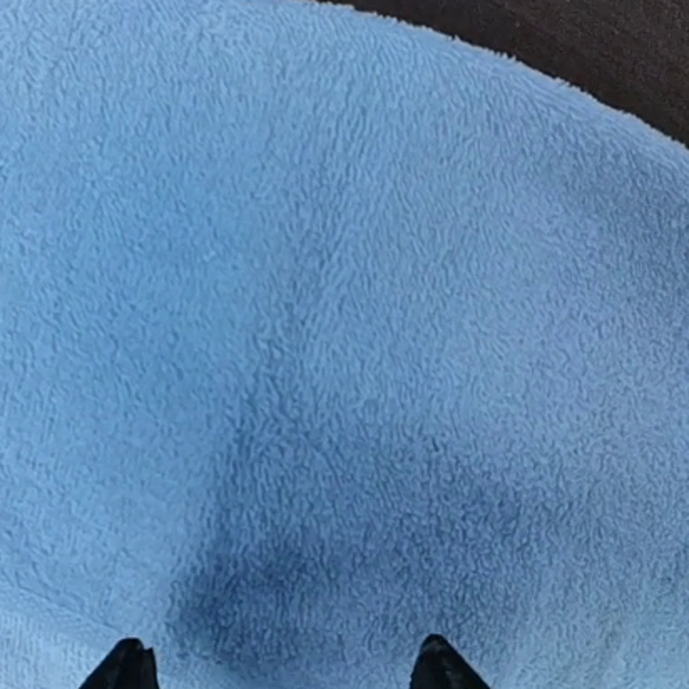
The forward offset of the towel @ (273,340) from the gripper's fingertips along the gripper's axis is 0.045 meters.
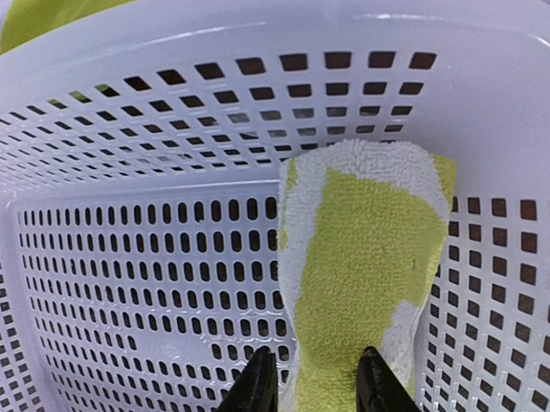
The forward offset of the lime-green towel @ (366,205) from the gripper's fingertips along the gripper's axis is 0.025 meters.
